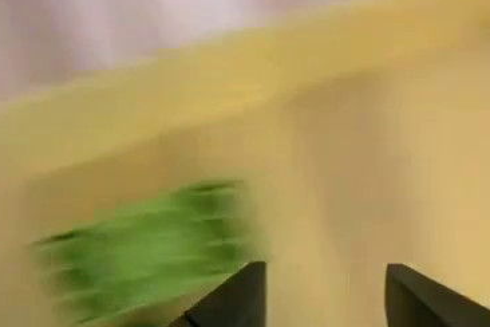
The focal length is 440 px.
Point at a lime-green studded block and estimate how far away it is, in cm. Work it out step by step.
Pixel: (184, 231)
Opposite edges: (58, 285), (239, 222)
Apparent span = sqrt((239 - 58)**2 + (285 - 222)**2) = 192 px
True span ~ 6.9 cm
Depth = focal length * true span / apparent span = 440 * 6.9 / 192 = 15.8 cm
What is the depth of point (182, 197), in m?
0.155
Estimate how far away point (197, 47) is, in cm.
15.1
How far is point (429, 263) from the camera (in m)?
0.167
